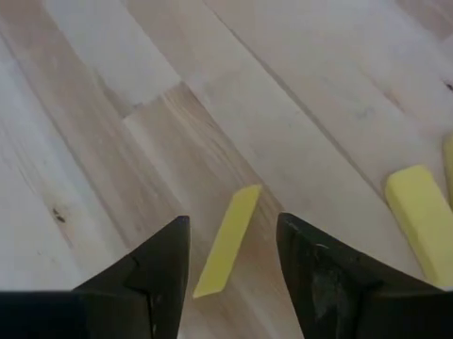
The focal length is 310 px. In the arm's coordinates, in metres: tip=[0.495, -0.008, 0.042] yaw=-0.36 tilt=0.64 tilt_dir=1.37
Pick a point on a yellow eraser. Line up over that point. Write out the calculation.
Yellow eraser: at (239, 213)
Going straight down, the gripper lands at: (240, 236)
Offset right in the picture ~ 0.000 m
Offset up in the picture ~ 0.012 m
Picture right, in the arm's axes = (cos(yaw), sin(yaw)) = (cos(-0.36), sin(-0.36)) = (0.936, -0.352)
Picture up, in the arm's axes = (-sin(yaw), cos(yaw)) = (0.352, 0.936)
Move = offset right * picture right + offset up * picture up = 0.000 * (0.936, -0.352) + 0.012 * (0.352, 0.936) = (0.004, 0.011) m
Target = tip + move = (0.495, -0.008) + (0.004, 0.011) = (0.499, 0.003) m
Distance to move = sqrt(0.004**2 + 0.011**2) = 0.012 m
Lined up to begin with (within 0.02 m)? 0.012 < 0.02, so yes
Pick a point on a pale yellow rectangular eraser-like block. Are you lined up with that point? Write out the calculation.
Pale yellow rectangular eraser-like block: at (444, 250)
Going straight down, the gripper lands at: (240, 236)
Offset right in the picture ~ 0.098 m
Offset up in the picture ~ -0.007 m
Picture right, in the arm's axes = (cos(yaw), sin(yaw)) = (cos(-0.36), sin(-0.36)) = (0.936, -0.352)
Picture up, in the arm's axes = (-sin(yaw), cos(yaw)) = (0.352, 0.936)
Move = offset right * picture right + offset up * picture up = 0.098 * (0.936, -0.352) + (-0.007) * (0.352, 0.936) = (0.089, -0.041) m
Target = tip + move = (0.495, -0.008) + (0.089, -0.041) = (0.584, -0.049) m
Distance to move = sqrt(0.089**2 + (-0.041)**2) = 0.098 m
Lined up (within 0.02 m)? 0.098 >= 0.02, so no
